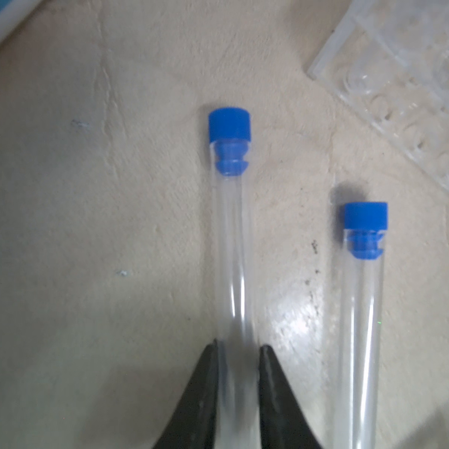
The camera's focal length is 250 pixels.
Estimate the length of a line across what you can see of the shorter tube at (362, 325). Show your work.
True span: about 1.8 cm
Endpoints: (340, 324), (380, 326)
Span in pixels = sqrt((380 - 340)^2 + (326 - 324)^2) = 40 px
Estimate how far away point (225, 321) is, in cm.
9.8
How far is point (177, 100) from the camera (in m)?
0.098
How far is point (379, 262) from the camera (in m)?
0.107
